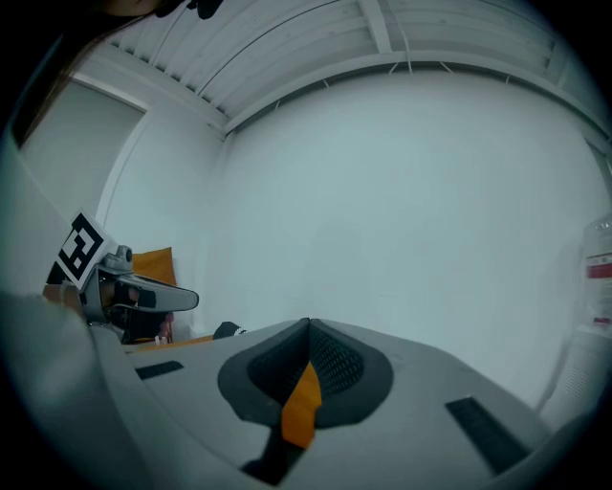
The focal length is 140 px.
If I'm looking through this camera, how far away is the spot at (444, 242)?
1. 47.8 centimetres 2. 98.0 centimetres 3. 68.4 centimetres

1. 47.8 centimetres

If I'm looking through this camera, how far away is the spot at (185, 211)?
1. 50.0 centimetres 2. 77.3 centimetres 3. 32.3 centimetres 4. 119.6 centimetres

4. 119.6 centimetres

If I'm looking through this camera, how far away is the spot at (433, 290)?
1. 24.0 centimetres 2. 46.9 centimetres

2. 46.9 centimetres

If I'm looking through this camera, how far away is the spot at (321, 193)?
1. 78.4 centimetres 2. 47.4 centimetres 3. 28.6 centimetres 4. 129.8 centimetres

1. 78.4 centimetres

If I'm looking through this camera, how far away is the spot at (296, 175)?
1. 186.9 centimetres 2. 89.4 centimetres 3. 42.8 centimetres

2. 89.4 centimetres

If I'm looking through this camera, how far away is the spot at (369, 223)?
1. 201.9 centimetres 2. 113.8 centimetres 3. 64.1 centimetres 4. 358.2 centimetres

3. 64.1 centimetres

